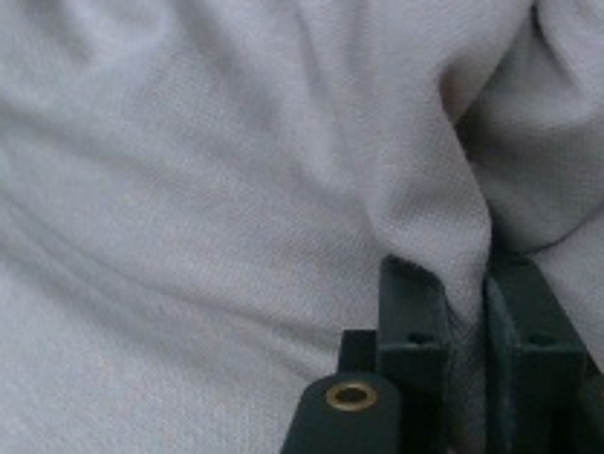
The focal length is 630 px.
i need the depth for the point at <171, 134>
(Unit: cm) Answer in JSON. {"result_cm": 12.3}
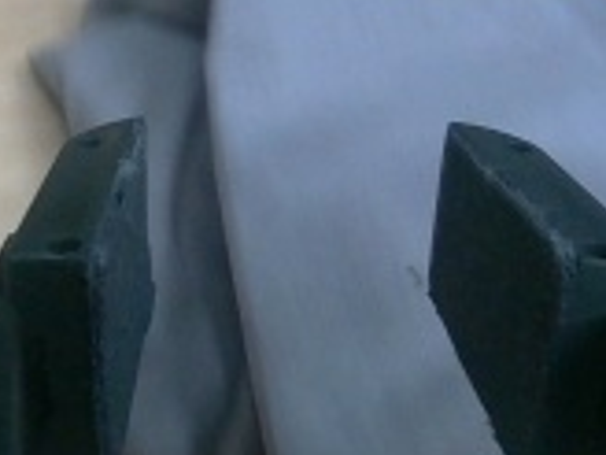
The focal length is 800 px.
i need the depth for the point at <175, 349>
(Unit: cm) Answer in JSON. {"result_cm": 17.2}
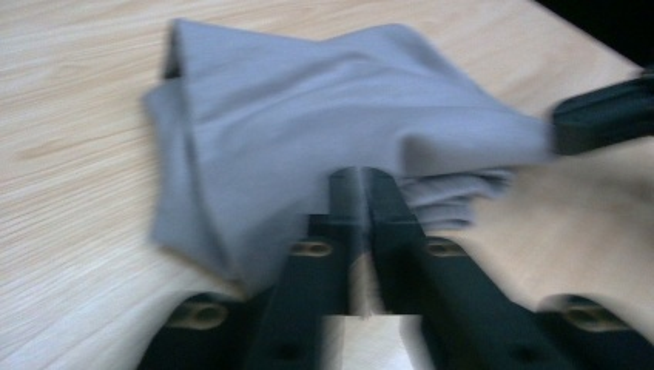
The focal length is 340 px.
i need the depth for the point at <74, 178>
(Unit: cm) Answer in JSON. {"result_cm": 17.4}
